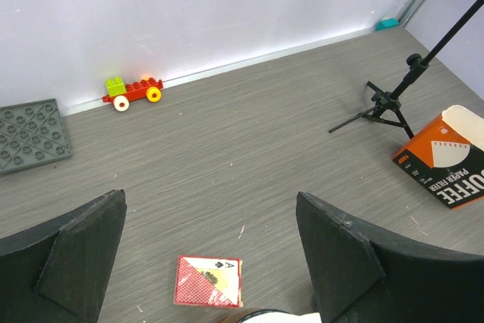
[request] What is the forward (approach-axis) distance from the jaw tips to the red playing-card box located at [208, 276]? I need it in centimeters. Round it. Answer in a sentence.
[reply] The forward distance from the fingertips along the tool axis to the red playing-card box located at [208, 276] is 6 centimeters.
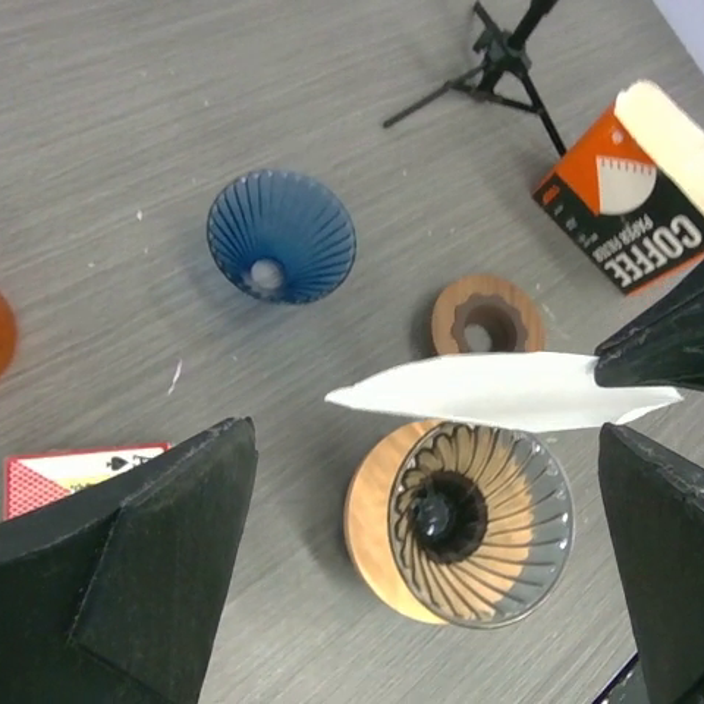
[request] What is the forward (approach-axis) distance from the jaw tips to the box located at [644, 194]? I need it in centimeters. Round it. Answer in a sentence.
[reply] The forward distance from the fingertips along the tool axis to the box located at [644, 194] is 34 centimeters.
